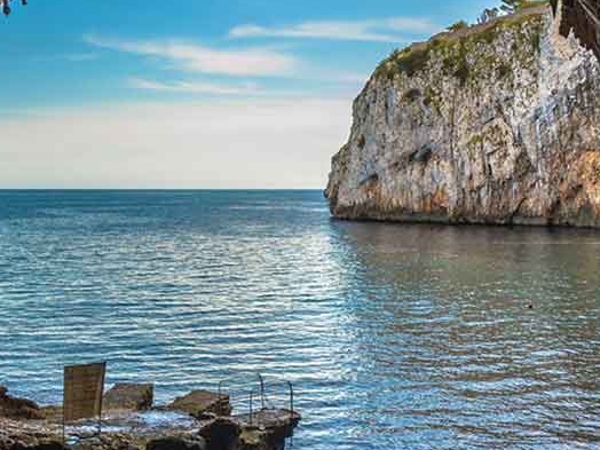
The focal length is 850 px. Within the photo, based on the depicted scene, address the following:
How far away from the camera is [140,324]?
42.4 metres

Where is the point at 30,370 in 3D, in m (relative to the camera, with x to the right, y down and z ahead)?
(-10.52, 5.69, 32.98)

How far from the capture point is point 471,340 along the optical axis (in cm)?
3788

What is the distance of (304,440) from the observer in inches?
974

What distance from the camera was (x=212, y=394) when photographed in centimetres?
2530

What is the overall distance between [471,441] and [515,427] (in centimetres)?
194

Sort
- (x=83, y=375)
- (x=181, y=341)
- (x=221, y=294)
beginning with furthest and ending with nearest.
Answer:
(x=221, y=294), (x=181, y=341), (x=83, y=375)

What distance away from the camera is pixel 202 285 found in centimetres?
5797

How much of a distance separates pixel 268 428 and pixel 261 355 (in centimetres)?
1411

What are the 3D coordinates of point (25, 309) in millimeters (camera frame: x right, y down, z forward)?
(-15303, 4757, 47439)

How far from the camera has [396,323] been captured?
141 feet

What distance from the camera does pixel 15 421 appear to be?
20733 millimetres

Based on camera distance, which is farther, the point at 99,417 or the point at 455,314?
the point at 455,314

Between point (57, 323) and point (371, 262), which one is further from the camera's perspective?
point (371, 262)

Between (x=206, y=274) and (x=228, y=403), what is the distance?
41.8m

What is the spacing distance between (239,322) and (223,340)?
5049 millimetres

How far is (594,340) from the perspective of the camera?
123 ft

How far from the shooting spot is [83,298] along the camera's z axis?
51.4m

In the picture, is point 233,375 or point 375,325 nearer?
point 233,375

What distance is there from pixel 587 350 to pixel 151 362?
59.5ft

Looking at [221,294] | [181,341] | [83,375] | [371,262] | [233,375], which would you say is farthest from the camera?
[371,262]

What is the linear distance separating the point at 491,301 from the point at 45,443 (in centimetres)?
3380

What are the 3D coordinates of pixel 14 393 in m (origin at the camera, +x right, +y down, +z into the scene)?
(-9.95, 5.87, 29.39)
